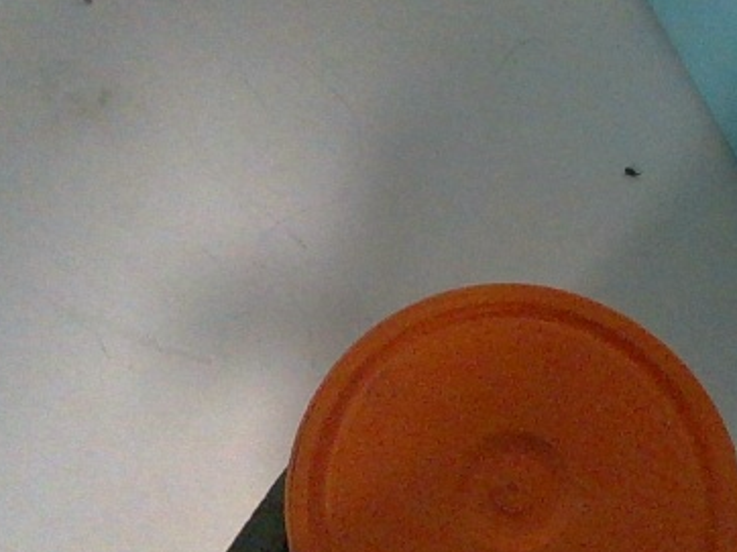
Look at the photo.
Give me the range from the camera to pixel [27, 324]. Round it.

roughly 7 inches

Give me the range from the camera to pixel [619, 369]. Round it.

roughly 3 inches

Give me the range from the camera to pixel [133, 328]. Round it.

roughly 7 inches

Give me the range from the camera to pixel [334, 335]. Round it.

roughly 7 inches

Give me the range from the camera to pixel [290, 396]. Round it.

roughly 7 inches

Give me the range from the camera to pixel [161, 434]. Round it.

roughly 7 inches

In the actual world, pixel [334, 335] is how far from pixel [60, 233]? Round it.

roughly 3 inches

